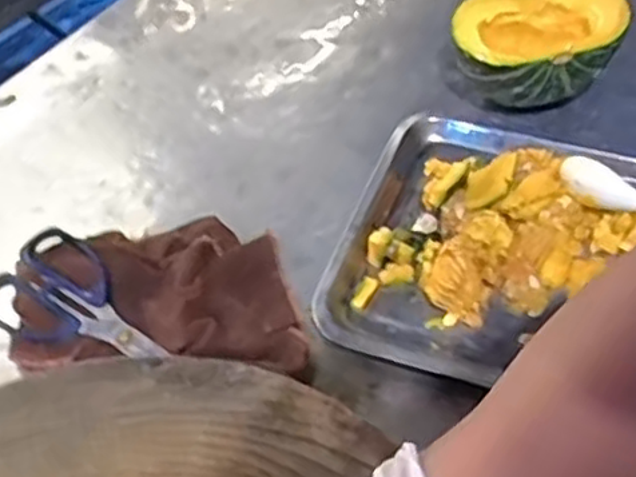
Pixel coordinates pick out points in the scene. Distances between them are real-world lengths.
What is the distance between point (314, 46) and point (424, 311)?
32.9 centimetres

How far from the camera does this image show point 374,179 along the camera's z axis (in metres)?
0.702

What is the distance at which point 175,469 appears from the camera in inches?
17.72

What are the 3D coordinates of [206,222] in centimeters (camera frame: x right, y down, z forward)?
(-9.1, -1.3, 68.3)

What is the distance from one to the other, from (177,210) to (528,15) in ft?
1.147

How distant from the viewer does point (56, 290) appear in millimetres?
620

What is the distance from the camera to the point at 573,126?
0.731 meters

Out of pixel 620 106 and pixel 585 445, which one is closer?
pixel 585 445

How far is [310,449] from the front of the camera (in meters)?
0.450

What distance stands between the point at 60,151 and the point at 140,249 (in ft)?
0.557

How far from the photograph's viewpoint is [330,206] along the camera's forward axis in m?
0.698

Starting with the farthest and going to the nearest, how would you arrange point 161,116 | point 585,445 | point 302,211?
point 161,116 > point 302,211 > point 585,445

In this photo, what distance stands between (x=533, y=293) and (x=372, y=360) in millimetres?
138

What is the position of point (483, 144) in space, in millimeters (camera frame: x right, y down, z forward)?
(145, -82, 706)

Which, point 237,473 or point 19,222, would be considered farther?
point 19,222

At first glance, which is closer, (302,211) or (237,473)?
(237,473)

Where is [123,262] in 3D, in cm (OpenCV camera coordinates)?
(-14.5, 1.8, 63.2)

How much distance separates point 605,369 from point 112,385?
312 mm

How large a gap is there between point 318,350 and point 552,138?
0.951 ft

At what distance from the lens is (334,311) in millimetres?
617

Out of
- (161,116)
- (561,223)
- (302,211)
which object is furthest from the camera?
(161,116)

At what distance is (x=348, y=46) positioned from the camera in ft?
2.673

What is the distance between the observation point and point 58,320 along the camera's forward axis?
614 mm
